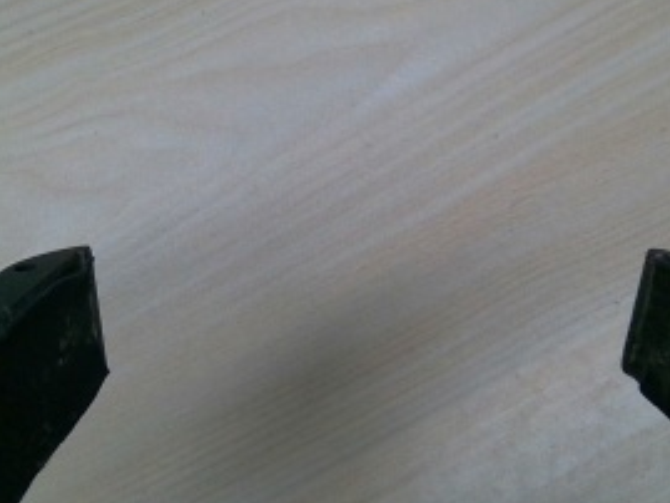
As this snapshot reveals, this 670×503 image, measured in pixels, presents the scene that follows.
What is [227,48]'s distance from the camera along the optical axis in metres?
0.17

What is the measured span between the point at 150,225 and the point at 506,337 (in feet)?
0.36

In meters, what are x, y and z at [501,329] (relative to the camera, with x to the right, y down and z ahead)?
(0.048, 0.023, 0.157)

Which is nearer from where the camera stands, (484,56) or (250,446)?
(250,446)

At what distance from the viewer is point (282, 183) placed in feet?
0.54

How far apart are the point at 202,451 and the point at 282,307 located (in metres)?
0.04

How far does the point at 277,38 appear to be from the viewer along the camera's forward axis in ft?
0.57

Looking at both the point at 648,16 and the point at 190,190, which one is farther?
the point at 648,16

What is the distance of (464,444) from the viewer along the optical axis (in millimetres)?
150

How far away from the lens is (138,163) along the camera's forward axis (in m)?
0.16

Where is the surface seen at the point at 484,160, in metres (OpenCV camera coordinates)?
(0.046, -0.028, 0.168)

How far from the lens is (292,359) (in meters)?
0.15

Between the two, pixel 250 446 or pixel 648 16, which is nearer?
pixel 250 446

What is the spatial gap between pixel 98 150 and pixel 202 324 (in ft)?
0.20

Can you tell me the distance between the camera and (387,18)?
0.18 meters

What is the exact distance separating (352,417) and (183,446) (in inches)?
1.86

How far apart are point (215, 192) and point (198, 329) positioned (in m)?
0.04

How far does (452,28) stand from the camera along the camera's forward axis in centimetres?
17.7

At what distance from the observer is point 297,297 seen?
15.6 centimetres

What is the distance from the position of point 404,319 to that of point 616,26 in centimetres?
12.2

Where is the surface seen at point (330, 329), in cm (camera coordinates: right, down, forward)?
(-0.1, 2.3, 15.5)
